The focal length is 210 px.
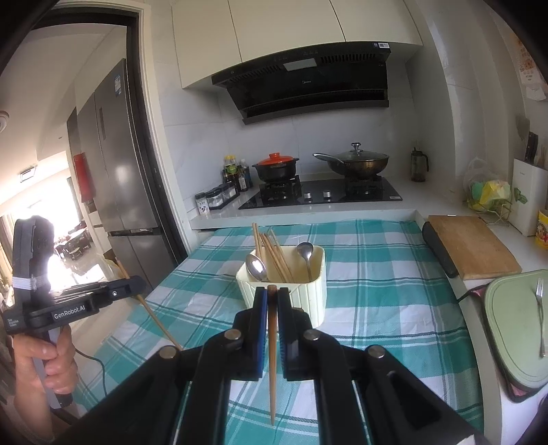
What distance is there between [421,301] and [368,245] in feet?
0.915

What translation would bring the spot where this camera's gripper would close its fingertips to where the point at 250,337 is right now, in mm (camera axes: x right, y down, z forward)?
(-9, 3, -52)

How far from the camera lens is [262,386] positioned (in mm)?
294

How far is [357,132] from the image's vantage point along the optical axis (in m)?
1.065

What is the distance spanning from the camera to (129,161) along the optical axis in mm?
899

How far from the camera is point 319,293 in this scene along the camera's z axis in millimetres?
359

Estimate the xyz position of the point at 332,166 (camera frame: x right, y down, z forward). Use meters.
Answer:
(0.291, -0.337, 0.934)

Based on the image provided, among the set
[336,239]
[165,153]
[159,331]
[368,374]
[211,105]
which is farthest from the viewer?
[211,105]

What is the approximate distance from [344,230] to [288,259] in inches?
13.85

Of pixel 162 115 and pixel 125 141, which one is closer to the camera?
pixel 162 115

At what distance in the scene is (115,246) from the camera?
1374 mm

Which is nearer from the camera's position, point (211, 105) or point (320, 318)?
point (320, 318)

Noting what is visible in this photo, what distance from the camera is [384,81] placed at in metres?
0.747

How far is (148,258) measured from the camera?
1225 mm

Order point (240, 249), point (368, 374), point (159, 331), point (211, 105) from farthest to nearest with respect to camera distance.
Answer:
point (211, 105) > point (240, 249) > point (159, 331) > point (368, 374)

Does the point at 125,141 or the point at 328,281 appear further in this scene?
the point at 125,141

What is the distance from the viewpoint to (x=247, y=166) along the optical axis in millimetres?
1347

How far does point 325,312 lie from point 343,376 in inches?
15.68

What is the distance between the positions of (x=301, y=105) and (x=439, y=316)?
1168mm

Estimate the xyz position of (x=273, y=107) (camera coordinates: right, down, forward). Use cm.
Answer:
(1.3, -75.1, 106.2)

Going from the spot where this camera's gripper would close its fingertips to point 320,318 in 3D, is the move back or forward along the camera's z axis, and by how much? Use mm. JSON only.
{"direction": "forward", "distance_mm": 258}

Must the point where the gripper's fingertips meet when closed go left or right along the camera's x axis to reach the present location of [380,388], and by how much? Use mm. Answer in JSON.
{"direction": "right", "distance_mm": 34}

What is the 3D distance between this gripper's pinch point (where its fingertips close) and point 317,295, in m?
0.250

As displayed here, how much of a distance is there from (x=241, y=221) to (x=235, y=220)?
0.031m

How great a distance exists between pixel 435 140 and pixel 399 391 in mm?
1131

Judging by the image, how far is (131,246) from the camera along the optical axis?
1255mm

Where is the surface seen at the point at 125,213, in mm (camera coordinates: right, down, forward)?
(-931, -149, 1112)
